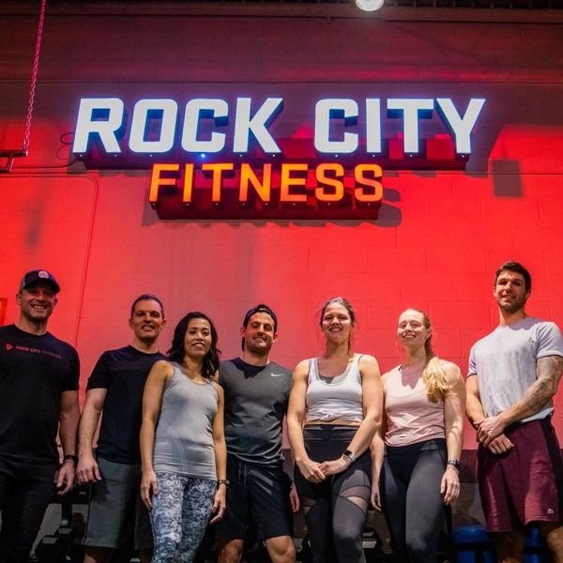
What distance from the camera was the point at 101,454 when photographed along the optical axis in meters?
3.03

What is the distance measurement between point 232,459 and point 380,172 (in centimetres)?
277

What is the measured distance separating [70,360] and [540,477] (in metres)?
2.38

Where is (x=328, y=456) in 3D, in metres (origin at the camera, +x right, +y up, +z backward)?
(0.22, -0.82, -2.85)

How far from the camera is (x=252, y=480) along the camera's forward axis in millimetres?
2902

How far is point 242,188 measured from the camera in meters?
4.84

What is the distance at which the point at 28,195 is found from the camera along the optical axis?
5074mm

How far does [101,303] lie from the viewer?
15.4ft

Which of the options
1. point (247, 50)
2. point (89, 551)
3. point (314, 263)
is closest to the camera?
point (89, 551)

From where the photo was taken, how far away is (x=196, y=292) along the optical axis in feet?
15.5

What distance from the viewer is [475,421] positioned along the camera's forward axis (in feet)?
10.3

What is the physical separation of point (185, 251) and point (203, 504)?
2.51 m

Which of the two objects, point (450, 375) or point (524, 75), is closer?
point (450, 375)

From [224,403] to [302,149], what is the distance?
2.77 m

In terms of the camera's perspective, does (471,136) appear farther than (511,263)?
Yes

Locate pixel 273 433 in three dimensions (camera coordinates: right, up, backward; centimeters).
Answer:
(-4, -75, -303)

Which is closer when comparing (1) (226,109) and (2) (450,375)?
(2) (450,375)

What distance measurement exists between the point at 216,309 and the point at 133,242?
35.2 inches

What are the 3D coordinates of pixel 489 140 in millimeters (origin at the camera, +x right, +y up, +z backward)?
(1765, 1199, -5203)

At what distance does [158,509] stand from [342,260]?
8.69 feet

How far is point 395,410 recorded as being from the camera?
311 centimetres

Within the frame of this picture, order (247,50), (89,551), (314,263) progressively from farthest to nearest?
(247,50), (314,263), (89,551)

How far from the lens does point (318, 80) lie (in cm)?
548
